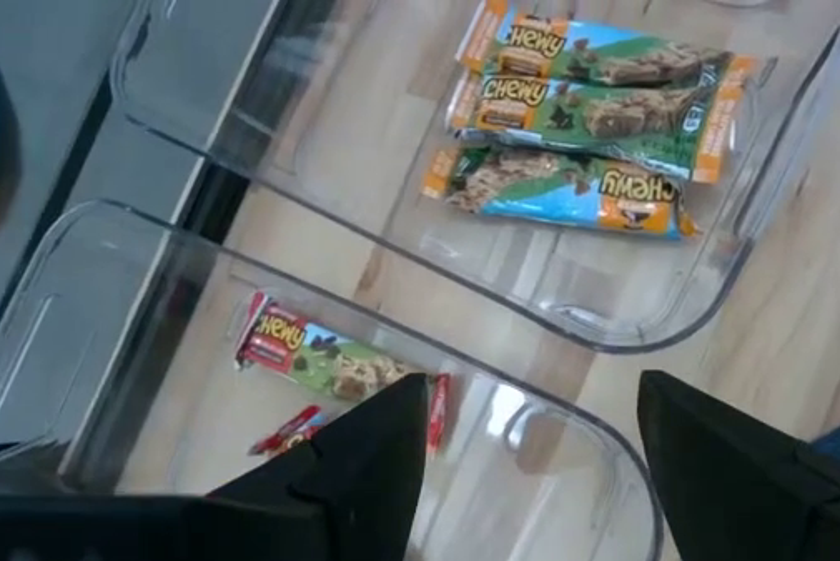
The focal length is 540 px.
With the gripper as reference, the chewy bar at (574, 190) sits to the right.
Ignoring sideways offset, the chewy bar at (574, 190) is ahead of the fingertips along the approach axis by 6 inches.
